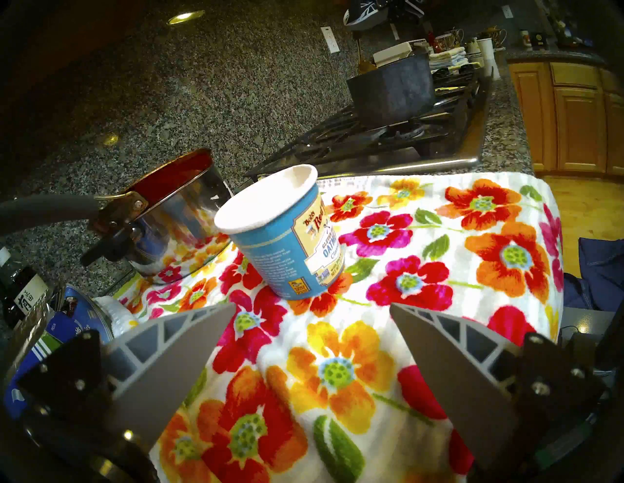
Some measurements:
the point at (162, 66) depth from viewpoint (centimeters) = 46.5
the point at (451, 320) z-depth (centimeters) = 8.0
farther one between the point at (533, 136) and the cup at pixel (286, 236) = point at (533, 136)
